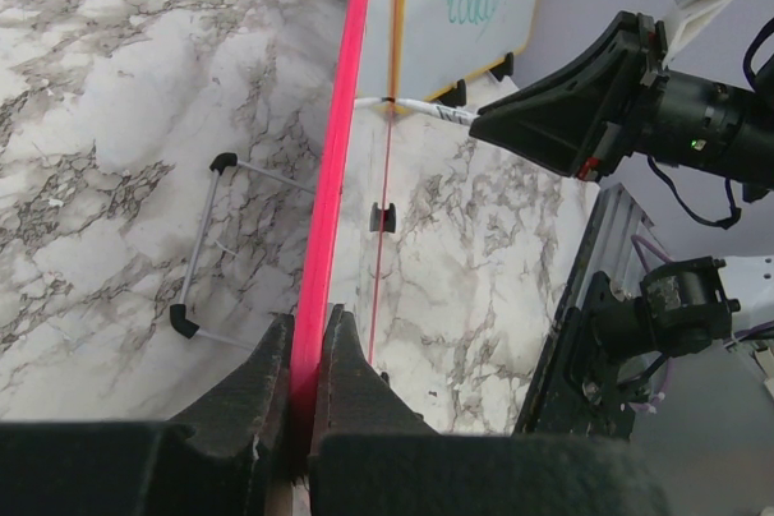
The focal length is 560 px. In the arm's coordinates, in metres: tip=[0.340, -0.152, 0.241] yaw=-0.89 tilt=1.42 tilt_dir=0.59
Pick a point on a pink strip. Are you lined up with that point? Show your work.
Pink strip: at (333, 160)
Where the gripper would land if lowered straight down: (114, 455)
Gap right in the picture ≈ -0.015 m, ignoring height (the point only appears right of the landing spot because of the viewpoint)
Gap up in the picture ≈ 0.025 m
Picture right, in the arm's axes = (cos(yaw), sin(yaw)) = (cos(-0.89), sin(-0.89)) = (0.629, -0.777)
Picture up, in the arm's axes = (-sin(yaw), cos(yaw)) = (0.777, 0.629)
Move = gap right × picture right + gap up × picture up = -0.015 × (0.629, -0.777) + 0.025 × (0.777, 0.629) = (0.010, 0.027) m
Target = tip + move = (0.340, -0.152) + (0.010, 0.027) = (0.350, -0.125) m
Distance to move = √(0.010² + 0.027²) = 0.029 m
Lined up (within 0.02 m)? 0.029 ≥ 0.02, so no
